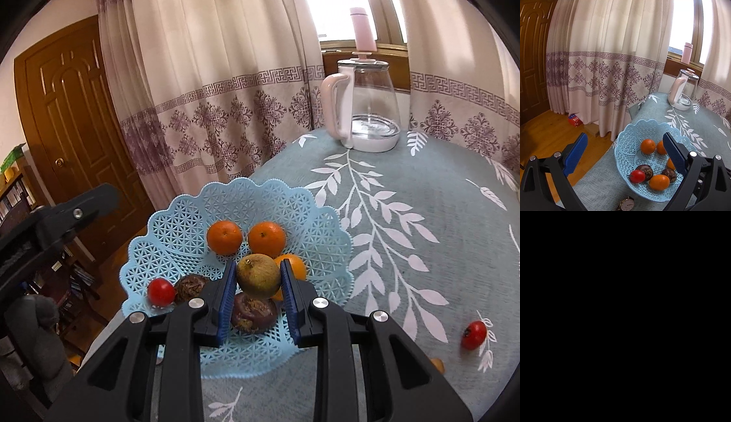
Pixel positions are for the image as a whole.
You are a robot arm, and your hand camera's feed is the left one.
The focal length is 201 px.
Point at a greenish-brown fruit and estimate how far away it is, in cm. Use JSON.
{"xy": [258, 276], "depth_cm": 10.4}
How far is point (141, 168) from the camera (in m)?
1.28
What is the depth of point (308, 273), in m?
0.18
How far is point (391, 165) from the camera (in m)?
0.30
